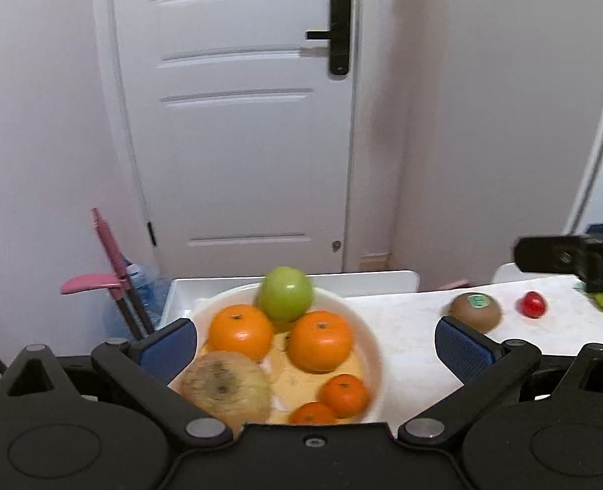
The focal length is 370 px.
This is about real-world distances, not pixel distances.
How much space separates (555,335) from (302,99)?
0.969m

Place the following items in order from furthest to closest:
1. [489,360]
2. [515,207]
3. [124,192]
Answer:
[124,192] > [515,207] > [489,360]

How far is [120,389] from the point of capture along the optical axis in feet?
0.246

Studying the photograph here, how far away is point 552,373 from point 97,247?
1.163 m

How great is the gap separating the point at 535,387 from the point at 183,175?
4.119 ft

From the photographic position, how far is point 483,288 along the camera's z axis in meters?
0.408

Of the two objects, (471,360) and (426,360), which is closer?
(471,360)

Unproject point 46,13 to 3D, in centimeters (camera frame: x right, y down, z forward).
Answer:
(-62.8, -55.2, 60.7)

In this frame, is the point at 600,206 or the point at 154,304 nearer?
the point at 600,206

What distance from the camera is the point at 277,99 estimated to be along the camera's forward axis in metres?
1.083

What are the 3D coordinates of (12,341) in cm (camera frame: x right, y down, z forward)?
(-59.4, 20.0, 57.2)

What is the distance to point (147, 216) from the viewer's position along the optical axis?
130.0 centimetres

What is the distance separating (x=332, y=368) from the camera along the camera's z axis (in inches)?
12.54

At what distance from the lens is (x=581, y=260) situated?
128 millimetres

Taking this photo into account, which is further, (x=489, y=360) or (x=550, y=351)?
(x=550, y=351)

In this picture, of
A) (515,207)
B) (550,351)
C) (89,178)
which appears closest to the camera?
(550,351)

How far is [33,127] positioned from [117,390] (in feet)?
2.850

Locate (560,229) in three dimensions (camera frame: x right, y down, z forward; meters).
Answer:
(0.399, -0.022, 0.474)

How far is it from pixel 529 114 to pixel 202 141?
37.53 inches

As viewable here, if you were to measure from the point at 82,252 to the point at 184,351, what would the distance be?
0.971m

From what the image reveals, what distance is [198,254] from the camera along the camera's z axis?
55.96 inches

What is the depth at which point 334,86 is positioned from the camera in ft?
3.491

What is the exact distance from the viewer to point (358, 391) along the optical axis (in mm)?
280
